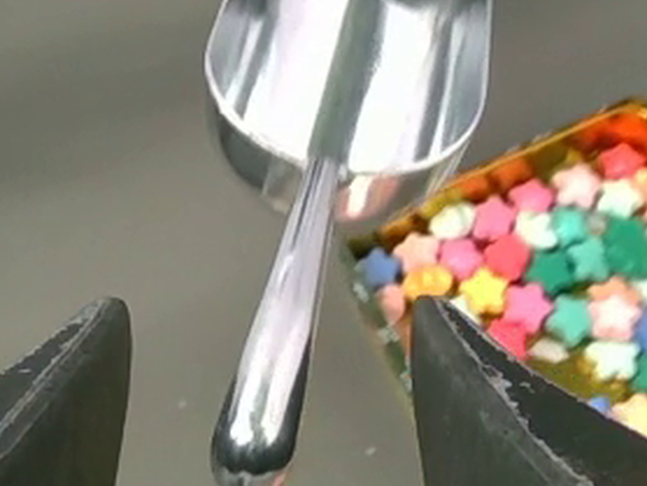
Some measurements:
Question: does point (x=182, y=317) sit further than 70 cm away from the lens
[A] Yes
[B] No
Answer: B

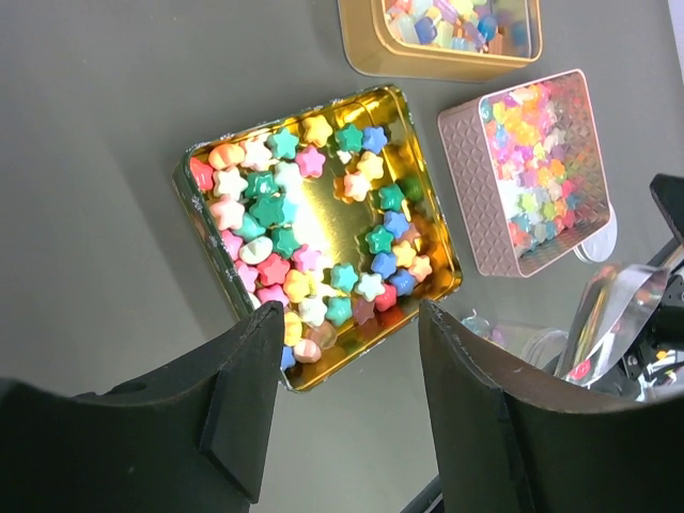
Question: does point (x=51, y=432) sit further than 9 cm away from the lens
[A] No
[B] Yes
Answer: A

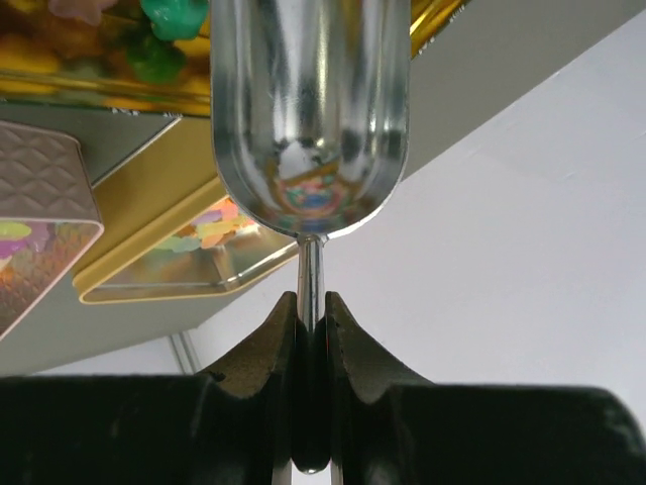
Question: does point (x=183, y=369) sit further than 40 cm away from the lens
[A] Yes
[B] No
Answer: A

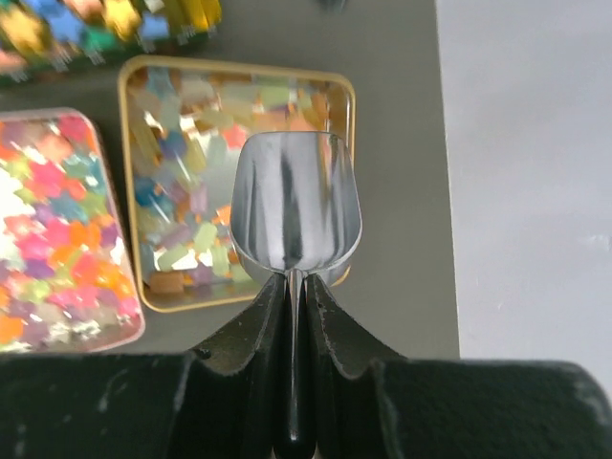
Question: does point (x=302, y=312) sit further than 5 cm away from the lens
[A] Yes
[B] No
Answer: A

